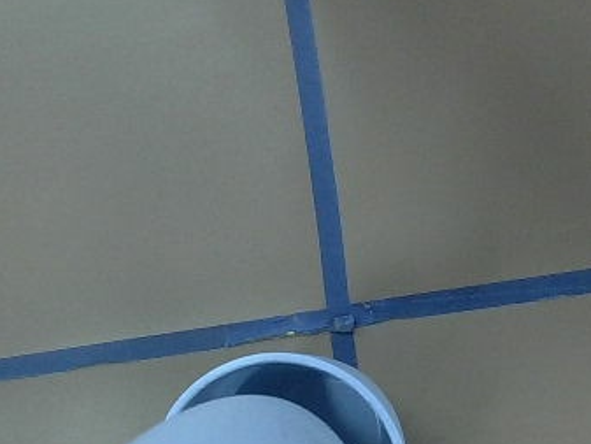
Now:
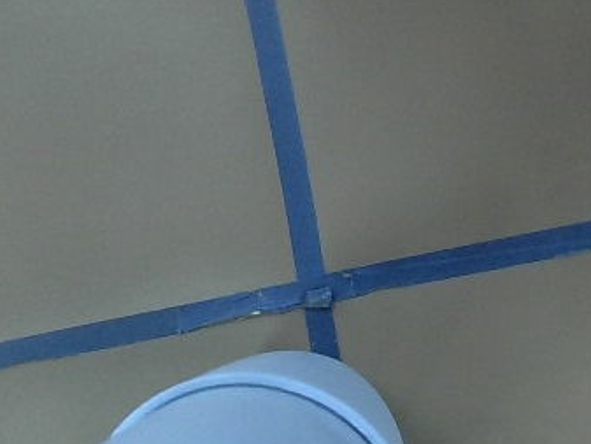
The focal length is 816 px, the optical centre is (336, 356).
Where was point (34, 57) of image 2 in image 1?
[124, 116]
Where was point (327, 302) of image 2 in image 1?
[349, 327]
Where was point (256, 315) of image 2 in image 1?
[291, 334]
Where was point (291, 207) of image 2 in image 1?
[325, 248]
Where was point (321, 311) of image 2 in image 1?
[344, 334]
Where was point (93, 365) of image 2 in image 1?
[153, 370]
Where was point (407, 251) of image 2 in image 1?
[418, 288]
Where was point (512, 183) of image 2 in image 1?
[507, 237]
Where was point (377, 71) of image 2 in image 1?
[401, 142]
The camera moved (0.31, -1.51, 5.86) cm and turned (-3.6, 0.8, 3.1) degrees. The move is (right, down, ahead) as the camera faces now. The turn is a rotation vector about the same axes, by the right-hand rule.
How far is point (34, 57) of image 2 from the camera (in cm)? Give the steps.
Match in image 1: (124, 116)
Lens distortion: small
Without the rotation = (124, 116) rotated by (3.6, -0.8, -3.1) degrees = (93, 71)
Shift in x = 93 - 34 = 59 px
Pixels from centre = 93 - 336 = -243 px
Depth = (focal length × move right - pixels from centre × move ahead) / shift = (816 × 0.31 - (-243) × 5.86) / 59 = (252.96 - (-1423.98)) / 59 = 1676.94 / 59 = 28.4 cm
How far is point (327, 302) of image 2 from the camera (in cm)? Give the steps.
Match in image 1: (349, 327)
Lens distortion: small
Without the rotation = (349, 327) rotated by (3.6, -0.8, -3.1) degrees = (335, 275)
Shift in y = 275 - 302 = -27 px
Pixels from centre = 275 - 356 = -81 px
Depth = (focal length × move down - pixels from centre × move ahead) / shift = (816 × (-1.51) - (-81) × 5.86) / (-27) = (-1232.16 - (-474.66)) / (-27) = -757.5 / (-27) = 28.1 cm
